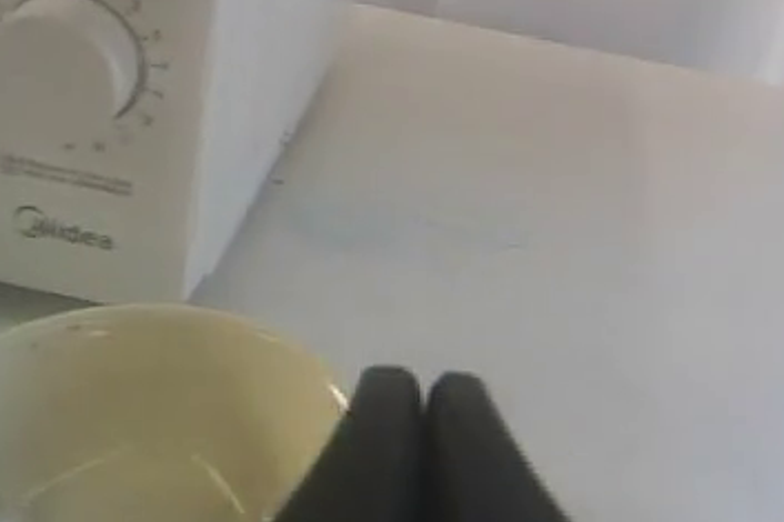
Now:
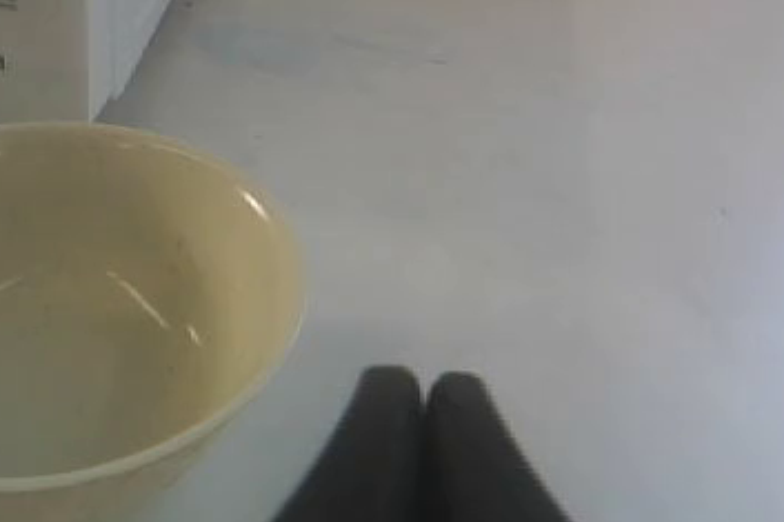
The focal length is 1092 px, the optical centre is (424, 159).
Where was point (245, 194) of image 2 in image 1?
[330, 388]
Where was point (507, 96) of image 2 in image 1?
[583, 288]
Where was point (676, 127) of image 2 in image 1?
[752, 329]
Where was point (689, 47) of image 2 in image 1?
[765, 246]
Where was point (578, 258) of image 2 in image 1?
[651, 463]
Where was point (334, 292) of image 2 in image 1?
hidden
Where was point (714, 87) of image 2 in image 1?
out of view
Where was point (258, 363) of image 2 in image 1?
out of view
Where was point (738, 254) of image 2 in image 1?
out of view
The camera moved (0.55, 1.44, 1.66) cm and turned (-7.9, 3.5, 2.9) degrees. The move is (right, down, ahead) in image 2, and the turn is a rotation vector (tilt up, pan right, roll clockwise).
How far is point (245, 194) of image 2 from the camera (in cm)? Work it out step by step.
In image 1: (330, 388)
Lens distortion: small
Without the rotation = (330, 388) rotated by (7.9, -3.5, -2.9) degrees = (273, 241)
Parallax in y = 241 - 194 = 47 px
Pixels from centre = 241 - 159 = 82 px
Depth = (focal length * move down - pixels from centre * move ahead) / parallax = (1092 * 1.44 - 82 * 1.66) / 47 = (1572.48 - 136.12) / 47 = 1436.36 / 47 = 30.6 cm
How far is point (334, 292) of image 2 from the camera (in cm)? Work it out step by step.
In image 1: hidden, so can't triangulate
Estimated depth: about 37.2 cm
